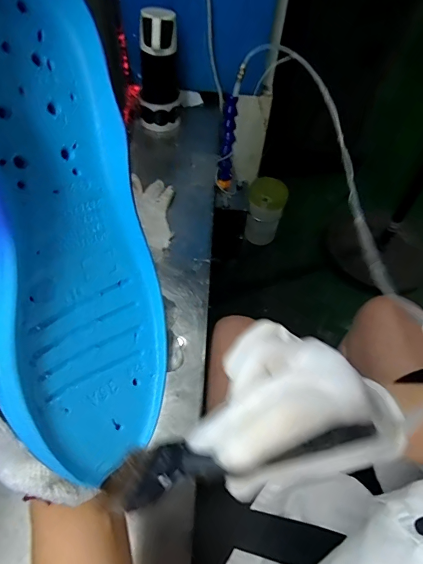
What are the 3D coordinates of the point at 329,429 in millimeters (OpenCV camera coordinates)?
(62, 77, 207)

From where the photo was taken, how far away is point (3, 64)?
17.0cm

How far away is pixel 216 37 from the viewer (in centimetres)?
79.8

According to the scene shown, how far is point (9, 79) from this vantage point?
0.567 ft

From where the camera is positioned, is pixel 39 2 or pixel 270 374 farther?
pixel 270 374

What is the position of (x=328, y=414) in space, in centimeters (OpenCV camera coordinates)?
(6.2, 7.0, 20.9)

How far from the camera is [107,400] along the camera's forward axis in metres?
0.229

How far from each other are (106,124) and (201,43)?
72.7cm

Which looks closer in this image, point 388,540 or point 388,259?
point 388,540

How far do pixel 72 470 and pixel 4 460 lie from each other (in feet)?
0.119

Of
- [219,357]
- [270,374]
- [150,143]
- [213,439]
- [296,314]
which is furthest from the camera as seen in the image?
[296,314]

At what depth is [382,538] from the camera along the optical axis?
23.2 cm

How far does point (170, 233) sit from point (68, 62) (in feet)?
1.570

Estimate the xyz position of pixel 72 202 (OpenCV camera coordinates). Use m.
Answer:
(-0.071, -0.040, 0.203)

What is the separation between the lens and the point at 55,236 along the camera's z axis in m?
0.199

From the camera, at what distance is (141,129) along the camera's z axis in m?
0.825

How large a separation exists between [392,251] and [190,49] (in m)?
1.059

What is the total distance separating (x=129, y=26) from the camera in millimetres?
765

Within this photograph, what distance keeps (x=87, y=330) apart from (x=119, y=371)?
0.108 ft

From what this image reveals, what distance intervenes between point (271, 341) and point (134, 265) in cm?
9.6

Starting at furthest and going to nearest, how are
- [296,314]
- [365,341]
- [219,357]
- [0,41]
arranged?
[296,314]
[365,341]
[219,357]
[0,41]

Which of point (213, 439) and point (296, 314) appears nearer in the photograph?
point (213, 439)

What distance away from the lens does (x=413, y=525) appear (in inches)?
8.90
